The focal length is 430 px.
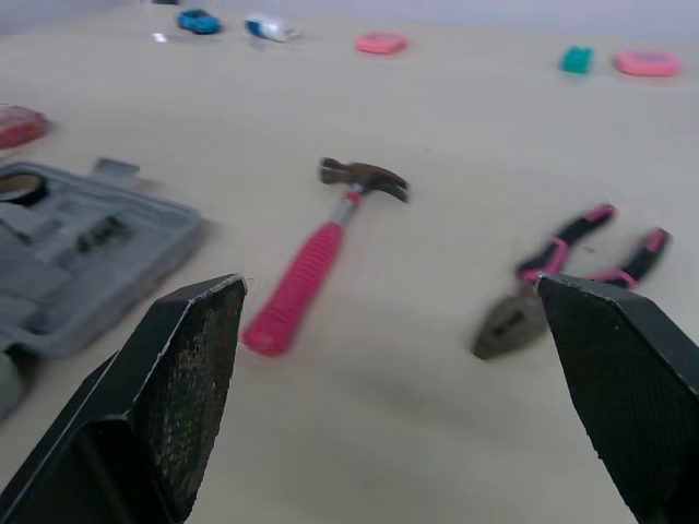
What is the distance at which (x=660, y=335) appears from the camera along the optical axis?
0.065 metres

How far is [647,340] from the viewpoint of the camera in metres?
0.065

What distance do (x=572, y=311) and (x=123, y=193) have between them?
0.313 meters

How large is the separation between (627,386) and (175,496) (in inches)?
2.87

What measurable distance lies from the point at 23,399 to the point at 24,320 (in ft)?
0.136

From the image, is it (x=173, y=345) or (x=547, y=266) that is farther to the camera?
(x=547, y=266)

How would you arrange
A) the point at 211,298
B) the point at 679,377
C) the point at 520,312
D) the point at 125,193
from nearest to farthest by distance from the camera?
1. the point at 679,377
2. the point at 211,298
3. the point at 520,312
4. the point at 125,193

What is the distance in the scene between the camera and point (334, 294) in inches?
9.63

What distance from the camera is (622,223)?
0.275m

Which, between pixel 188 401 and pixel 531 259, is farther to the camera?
pixel 531 259

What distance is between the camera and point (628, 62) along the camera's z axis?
47.7 centimetres

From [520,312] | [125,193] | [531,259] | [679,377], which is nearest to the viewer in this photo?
[679,377]

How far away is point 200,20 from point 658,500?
785mm

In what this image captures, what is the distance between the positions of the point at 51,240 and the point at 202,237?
0.097 m

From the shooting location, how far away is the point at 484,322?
22.2 centimetres

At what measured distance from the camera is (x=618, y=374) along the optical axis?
71mm

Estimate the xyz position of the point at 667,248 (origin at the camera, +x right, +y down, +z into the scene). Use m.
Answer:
(0.191, -0.009, 0.253)

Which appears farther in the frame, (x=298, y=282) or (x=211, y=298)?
(x=298, y=282)

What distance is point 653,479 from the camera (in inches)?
2.51

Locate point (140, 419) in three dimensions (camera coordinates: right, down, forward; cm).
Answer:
(-2.8, 2.1, 5.6)

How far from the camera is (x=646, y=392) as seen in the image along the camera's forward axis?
6.4 cm

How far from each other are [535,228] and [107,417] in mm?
273

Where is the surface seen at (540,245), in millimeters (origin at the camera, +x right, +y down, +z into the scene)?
(119, -11, 265)
